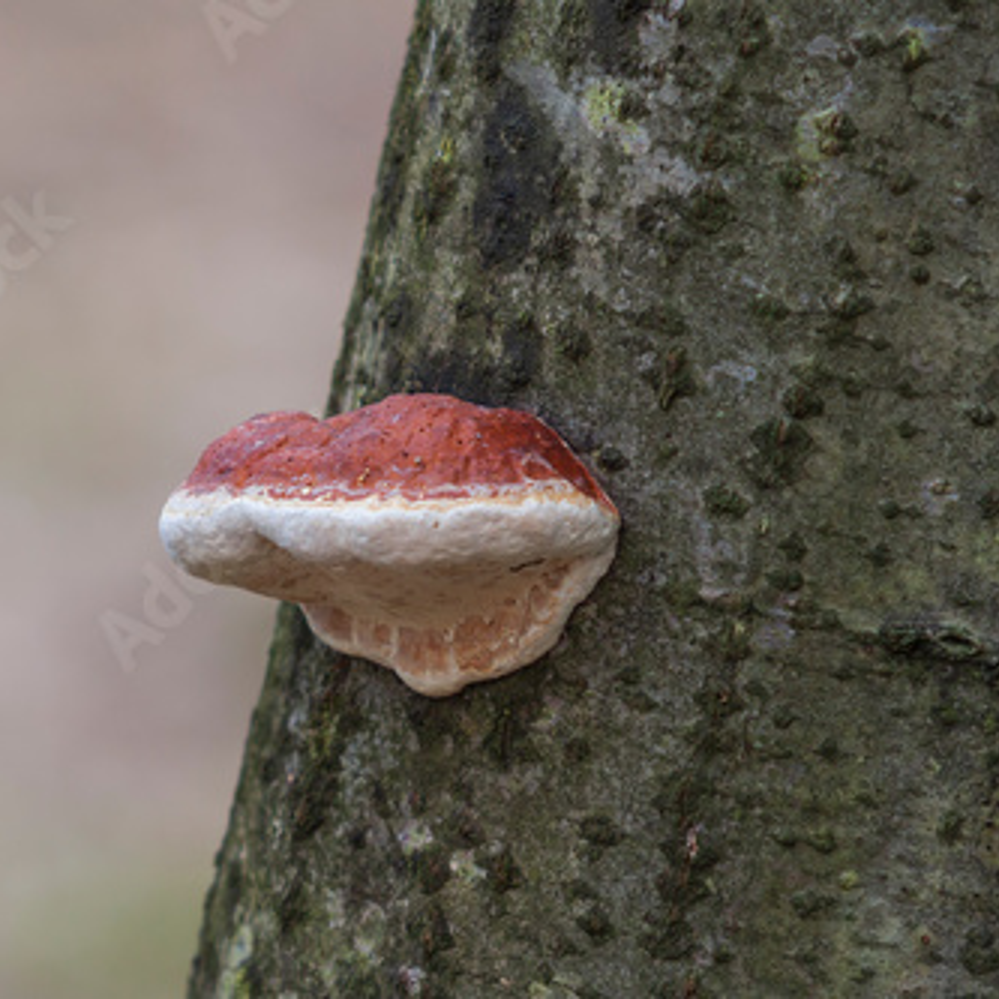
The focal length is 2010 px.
<question>What distance is the red fungus cap from the camera at? (in inches) Round it.</question>
<answer>17 inches</answer>
<question>What distance is the surface at (880, 790) from the camera at? (in inches) Round it.</question>
<answer>17 inches</answer>
<question>What distance is the surface at (937, 382) from the camera at? (in inches) Round it.</question>
<answer>17 inches</answer>
<question>What distance is the surface at (565, 583) from the camera at? (in inches) Round it.</question>
<answer>17 inches</answer>
<question>What distance is the surface at (622, 262) from the camera at? (in inches) Round it.</question>
<answer>17 inches</answer>
<question>How far apart, point to point, are the red fungus cap at (406, 529) and the surface at (880, 790)? (in inches) Round it.</question>
<answer>5 inches</answer>
<question>Please estimate how far the surface at (937, 382) lies from the surface at (565, 583). (in inches) Round it.</question>
<answer>4 inches</answer>
